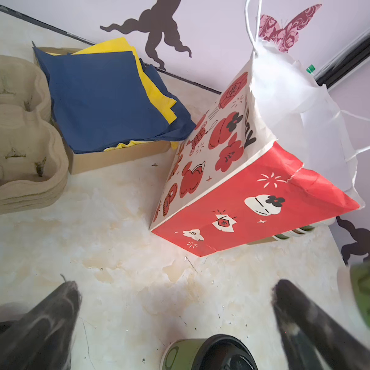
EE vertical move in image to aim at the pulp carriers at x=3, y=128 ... Up
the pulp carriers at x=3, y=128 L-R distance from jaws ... Left by 20.5 cm
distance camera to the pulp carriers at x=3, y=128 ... 25.1 cm
